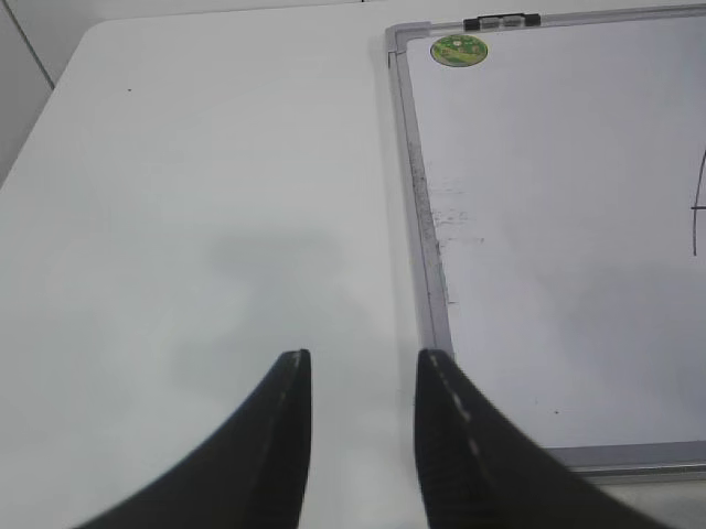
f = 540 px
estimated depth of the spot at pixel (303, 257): 40.3cm.
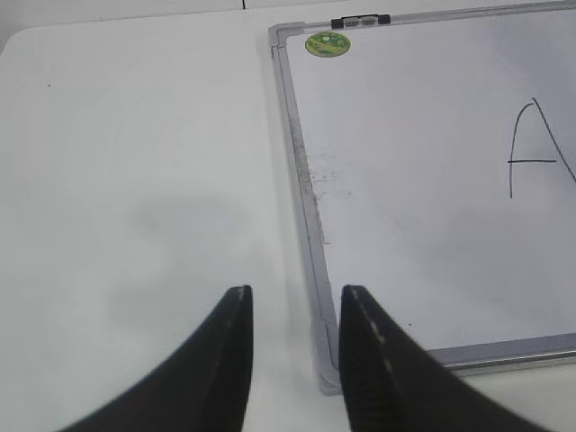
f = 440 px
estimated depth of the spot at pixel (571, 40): 55.3cm.
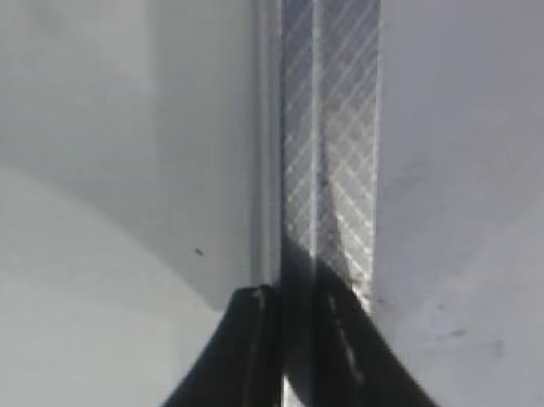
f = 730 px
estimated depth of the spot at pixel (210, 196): 12.6cm.
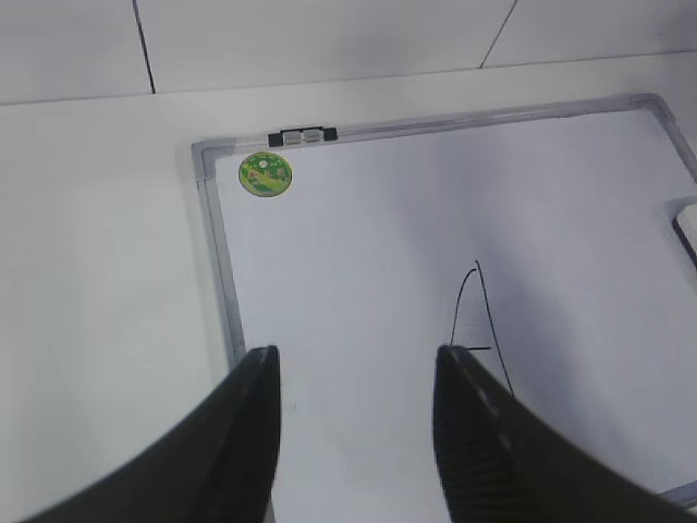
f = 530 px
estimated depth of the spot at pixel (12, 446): 42.1cm.
